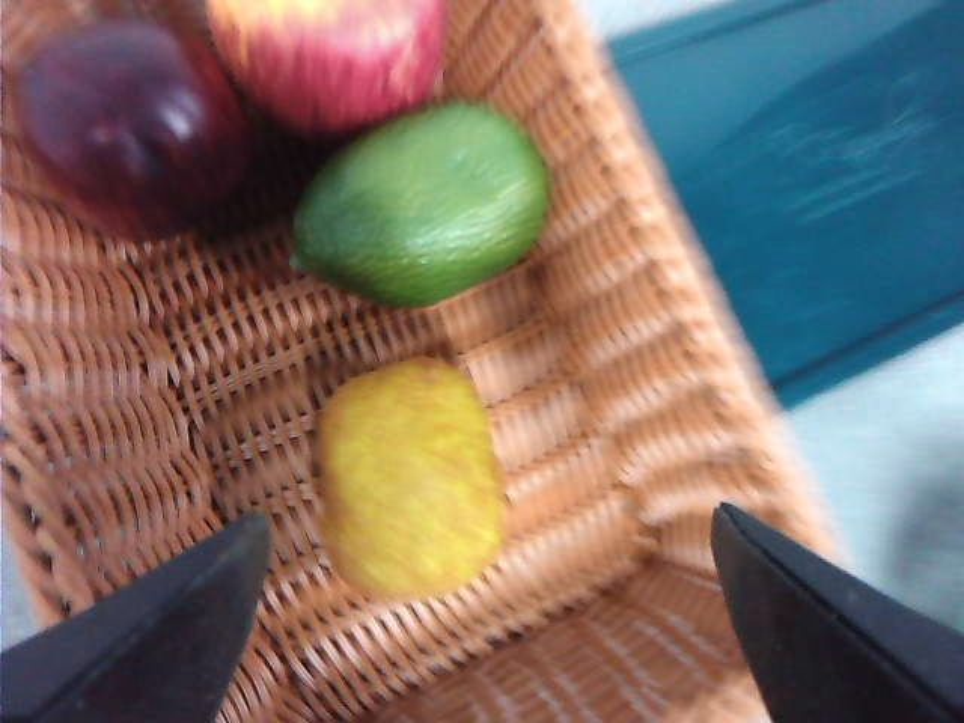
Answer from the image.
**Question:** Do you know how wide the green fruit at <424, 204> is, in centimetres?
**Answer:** 5.4 centimetres.

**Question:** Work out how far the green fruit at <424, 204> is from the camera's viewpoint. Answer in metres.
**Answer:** 0.198 metres.

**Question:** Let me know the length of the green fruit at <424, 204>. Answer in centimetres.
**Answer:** 8.1 centimetres.

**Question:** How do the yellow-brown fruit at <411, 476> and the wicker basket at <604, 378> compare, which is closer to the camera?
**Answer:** The yellow-brown fruit.

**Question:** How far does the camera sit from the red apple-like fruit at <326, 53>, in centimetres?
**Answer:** 18.9 centimetres.

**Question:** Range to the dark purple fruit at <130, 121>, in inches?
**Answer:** 7.2 inches.

